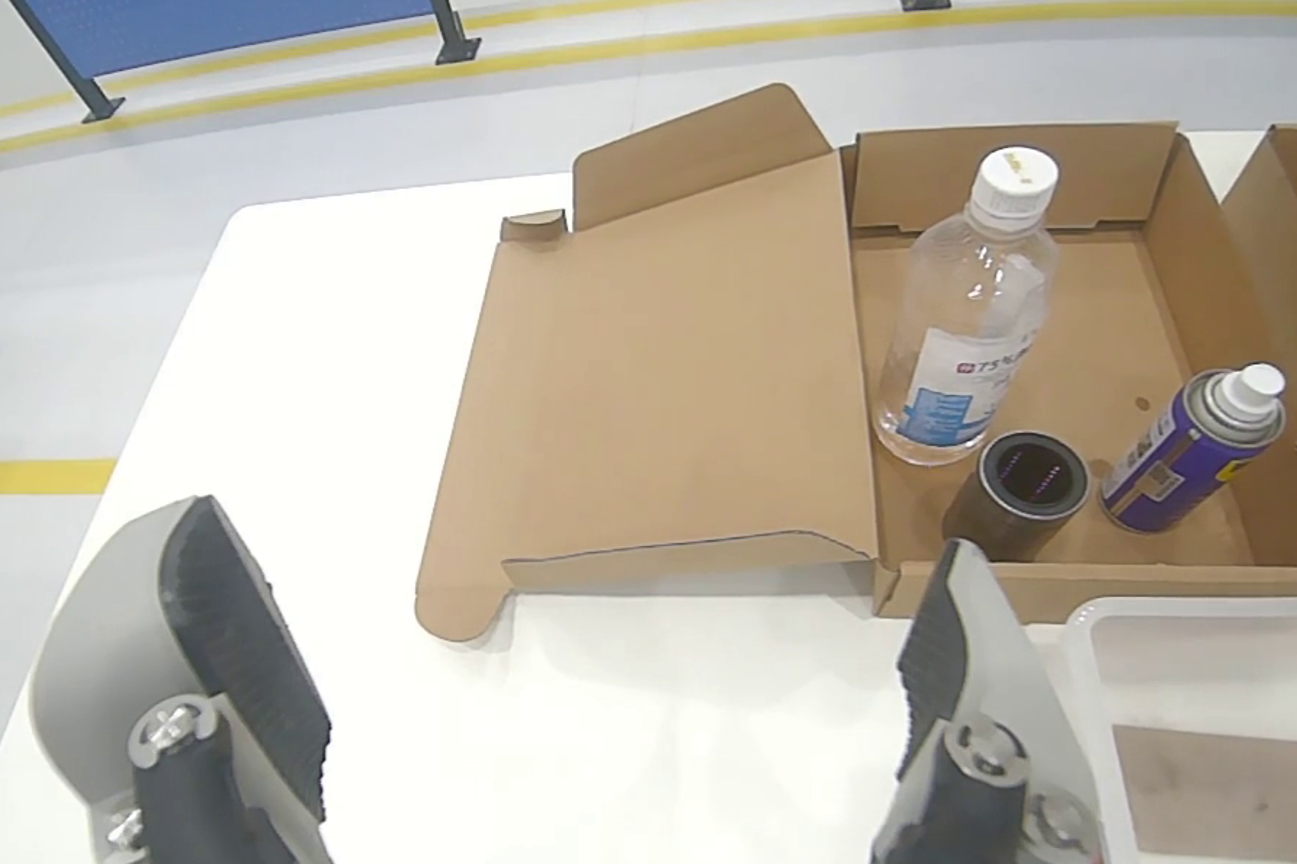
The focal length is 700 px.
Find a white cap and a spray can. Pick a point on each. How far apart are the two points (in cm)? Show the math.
White cap: at (1017, 180), depth: about 27.1 cm
Spray can: at (1223, 414), depth: about 29.6 cm
Gap across the image: about 14.3 cm
Depth gap = 29.6 - 27.1 = 2.5 cm
Total distance = sqrt(gap across the image^2 + depth gap^2) = sqrt(14.3^2 + 2.5^2) = 14.5 cm
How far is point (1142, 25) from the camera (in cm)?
177.4
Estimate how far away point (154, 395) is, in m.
0.568
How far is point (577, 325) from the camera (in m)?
0.497
